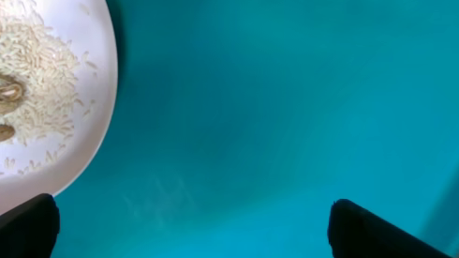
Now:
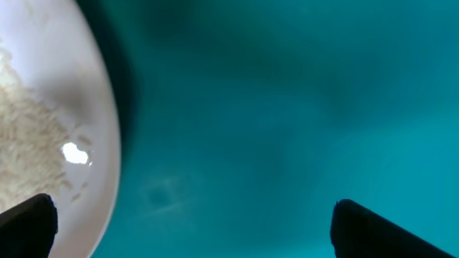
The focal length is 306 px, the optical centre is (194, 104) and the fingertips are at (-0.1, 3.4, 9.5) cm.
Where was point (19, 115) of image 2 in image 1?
[42, 48]
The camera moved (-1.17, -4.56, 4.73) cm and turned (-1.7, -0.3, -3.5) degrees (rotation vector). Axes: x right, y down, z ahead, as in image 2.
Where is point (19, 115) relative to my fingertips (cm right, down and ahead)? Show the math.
Same point in image 1: (42, 48)
Lens distortion: small
With the camera's turn undone = (42, 48) rotated by (1.7, 0.3, 3.5) degrees = (47, 30)
Disparity in y = 30 − 115 = -85 px
Pixels from centre = 30 − 104 = -74 px
Depth = (focal length × move down − pixels from centre × move ahead) ÷ disparity = (306 × (-4.56) − (-74) × 4.73) ÷ (-85) = (-1395.36 − (-350.02)) ÷ (-85) = -1045.34 ÷ (-85) = 12.3 cm
Right of the camera = (x − centre x) × depth ÷ focal length = (19 − 194) × 12.3 ÷ 306 = -7.0 cm
Down from the camera = (y − centre y) × depth ÷ focal length = (115 − 104) × 12.3 ÷ 306 = 0.4 cm
From the fingertips = (right, down, depth) − fingertips = (-7.0, 0.4, 12.3) − (-0.1, 3.4, 9.5) = (-6.9, -3.0, 2.8) cm
Between the fingers? no
